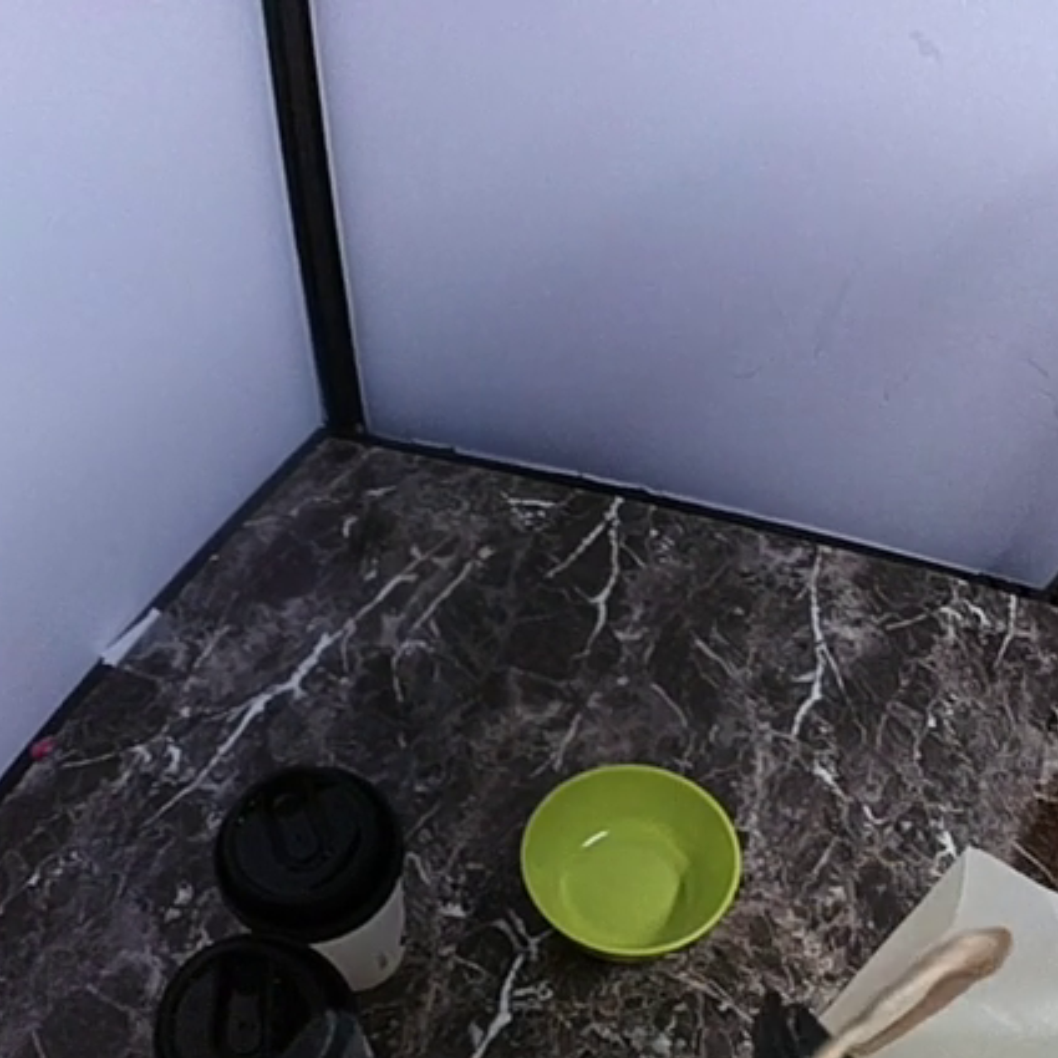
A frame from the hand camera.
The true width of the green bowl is 12 centimeters.
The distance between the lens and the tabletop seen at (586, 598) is 63 centimeters.
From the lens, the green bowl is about 46 centimeters away.
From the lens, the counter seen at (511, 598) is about 64 centimeters away.
